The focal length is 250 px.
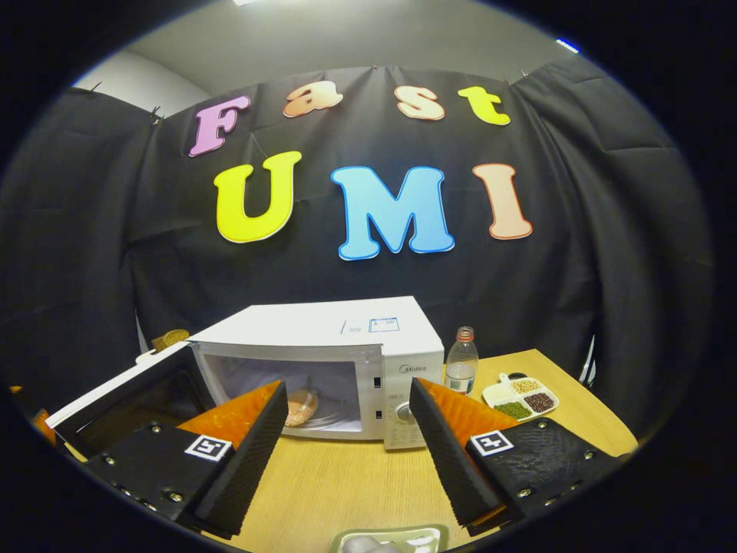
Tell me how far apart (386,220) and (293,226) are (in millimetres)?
304

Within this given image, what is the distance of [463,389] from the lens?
0.44 metres

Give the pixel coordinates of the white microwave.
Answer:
(345, 337)

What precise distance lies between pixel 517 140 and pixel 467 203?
0.49 meters

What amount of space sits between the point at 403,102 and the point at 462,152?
0.37 metres

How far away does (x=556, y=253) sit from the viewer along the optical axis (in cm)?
77.1

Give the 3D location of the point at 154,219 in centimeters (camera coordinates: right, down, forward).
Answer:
(-82.7, -26.7, 67.6)

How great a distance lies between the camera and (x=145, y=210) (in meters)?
0.66

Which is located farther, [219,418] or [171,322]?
[171,322]

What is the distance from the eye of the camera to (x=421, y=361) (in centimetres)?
32.1

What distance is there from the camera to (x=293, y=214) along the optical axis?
2.488 ft

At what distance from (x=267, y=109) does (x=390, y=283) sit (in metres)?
0.93

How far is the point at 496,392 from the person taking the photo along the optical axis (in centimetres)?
55.3

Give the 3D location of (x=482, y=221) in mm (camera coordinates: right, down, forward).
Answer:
(410, -221, 801)

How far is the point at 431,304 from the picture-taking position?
2.644ft

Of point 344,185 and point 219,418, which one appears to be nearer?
point 219,418

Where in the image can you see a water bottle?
(461, 366)

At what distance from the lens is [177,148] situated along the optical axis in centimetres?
68.3

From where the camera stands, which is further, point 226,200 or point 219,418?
point 226,200
